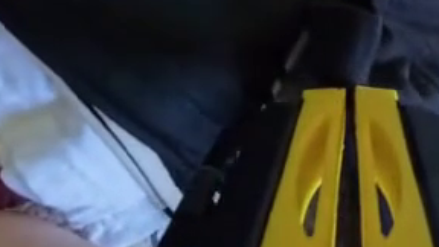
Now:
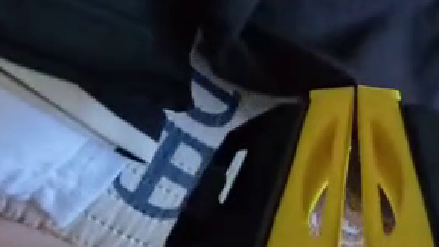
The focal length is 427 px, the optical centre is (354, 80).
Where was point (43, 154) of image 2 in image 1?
[112, 199]
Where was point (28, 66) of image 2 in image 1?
[130, 131]
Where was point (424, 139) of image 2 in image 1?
on the gripper
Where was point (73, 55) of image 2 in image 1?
[164, 132]
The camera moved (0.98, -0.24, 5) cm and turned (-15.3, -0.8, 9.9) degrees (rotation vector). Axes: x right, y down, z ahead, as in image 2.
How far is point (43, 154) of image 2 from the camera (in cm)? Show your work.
Same point in image 1: (112, 199)
Lens distortion: too large to triangulate
Depth: about 11.6 cm
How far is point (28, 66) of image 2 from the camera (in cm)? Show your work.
Same point in image 1: (130, 131)
Lens distortion: too large to triangulate
Depth: about 9.7 cm
